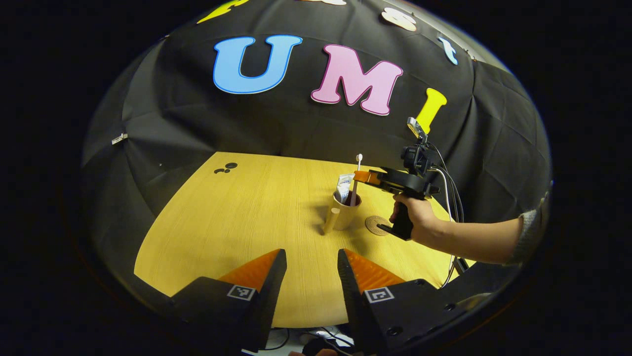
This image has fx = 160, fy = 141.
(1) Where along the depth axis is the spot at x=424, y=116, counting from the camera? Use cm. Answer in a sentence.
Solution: The camera is separated from the spot at x=424, y=116 by 59.5 cm.
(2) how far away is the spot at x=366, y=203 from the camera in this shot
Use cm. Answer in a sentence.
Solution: The z-distance from the camera to the spot at x=366, y=203 is 54.2 cm.
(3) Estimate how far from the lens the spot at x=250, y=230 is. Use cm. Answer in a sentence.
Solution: In camera coordinates, the spot at x=250, y=230 has a depth of 35.3 cm.
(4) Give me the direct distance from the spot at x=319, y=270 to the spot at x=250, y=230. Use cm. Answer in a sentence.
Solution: The 3D distance between the spot at x=319, y=270 and the spot at x=250, y=230 comes to 19.8 cm.
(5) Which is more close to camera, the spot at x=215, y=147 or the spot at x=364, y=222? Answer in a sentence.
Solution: Looking at the spot at x=215, y=147 and the spot at x=364, y=222, the camera sits closer to the spot at x=364, y=222.
